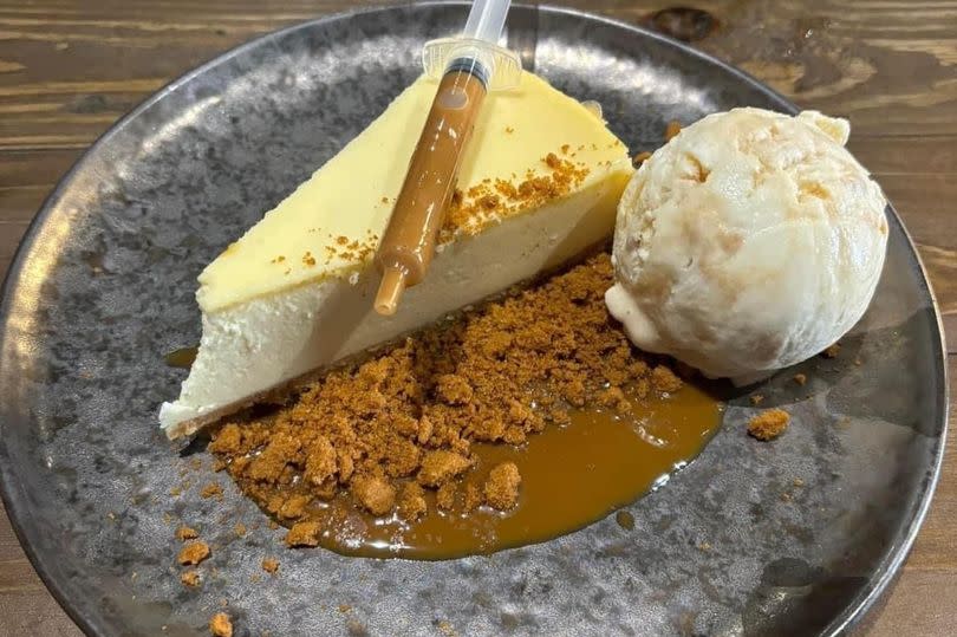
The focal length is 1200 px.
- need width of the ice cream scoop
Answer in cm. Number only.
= 6.0
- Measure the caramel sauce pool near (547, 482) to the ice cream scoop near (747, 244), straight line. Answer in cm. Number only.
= 6.5
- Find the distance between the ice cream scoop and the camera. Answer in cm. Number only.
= 24.6
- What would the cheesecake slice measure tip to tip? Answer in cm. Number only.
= 11.7
